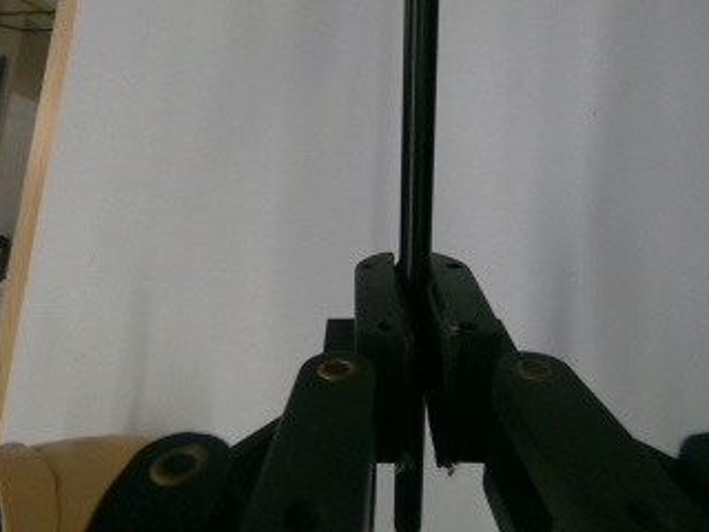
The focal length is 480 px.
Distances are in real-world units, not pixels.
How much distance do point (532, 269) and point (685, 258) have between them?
4.2 centimetres

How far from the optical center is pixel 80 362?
0.306m

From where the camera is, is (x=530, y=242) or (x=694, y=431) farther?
(x=530, y=242)

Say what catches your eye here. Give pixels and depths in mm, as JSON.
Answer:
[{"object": "stem", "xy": [417, 167], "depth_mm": 85}]

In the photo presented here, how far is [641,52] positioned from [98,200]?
0.317 meters

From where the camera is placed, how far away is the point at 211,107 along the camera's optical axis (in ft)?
0.889

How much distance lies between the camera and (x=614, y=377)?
13.9cm

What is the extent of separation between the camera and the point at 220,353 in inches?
9.25

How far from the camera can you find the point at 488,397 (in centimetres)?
7.7

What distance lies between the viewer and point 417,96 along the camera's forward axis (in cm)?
8.3

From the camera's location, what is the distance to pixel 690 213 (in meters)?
0.135

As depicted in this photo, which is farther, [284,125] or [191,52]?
[191,52]

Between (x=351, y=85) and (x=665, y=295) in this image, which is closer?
(x=665, y=295)

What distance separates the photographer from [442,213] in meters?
0.179

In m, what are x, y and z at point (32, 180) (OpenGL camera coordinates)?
(-0.296, 0.078, -0.442)

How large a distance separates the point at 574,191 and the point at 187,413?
0.667 ft

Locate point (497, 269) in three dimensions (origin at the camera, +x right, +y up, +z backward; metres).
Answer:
(0.049, -0.001, -0.164)

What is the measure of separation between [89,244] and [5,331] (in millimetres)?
179
